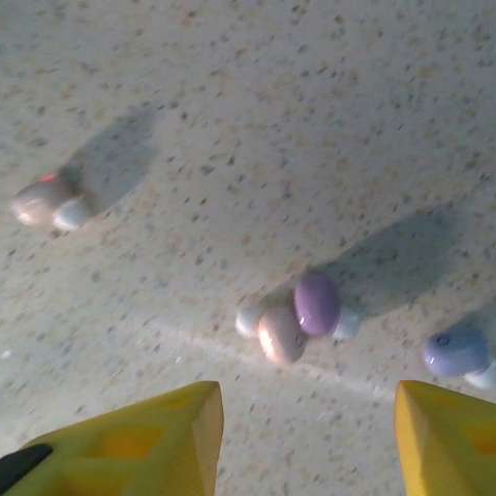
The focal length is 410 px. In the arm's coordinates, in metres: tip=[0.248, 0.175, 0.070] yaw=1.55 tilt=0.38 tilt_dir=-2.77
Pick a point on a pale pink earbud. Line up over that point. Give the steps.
Pale pink earbud: at (48, 202)
Where the gripper would land: (328, 334)
Gap right in the picture ≈ -0.104 m
Gap up in the picture ≈ 0.048 m
Picture right, in the arm's axes = (cos(yaw), sin(yaw)) = (cos(1.55), sin(1.55)) = (0.021, 1.000)
Picture up, in the arm's axes = (-sin(yaw), cos(yaw)) = (-1.000, 0.021)
Move = gap right × picture right + gap up × picture up = -0.104 × (0.021, 1.000) + 0.048 × (-1.000, 0.021) = (-0.050, -0.103) m
New position = tip + move = (0.248, 0.175) + (-0.050, -0.103) = (0.198, 0.072) m
Length of the move = √((-0.050)² + (-0.103)²) = 0.114 m
Lined up to begin with (within 0.02 m)? 0.114 ≥ 0.02, so no
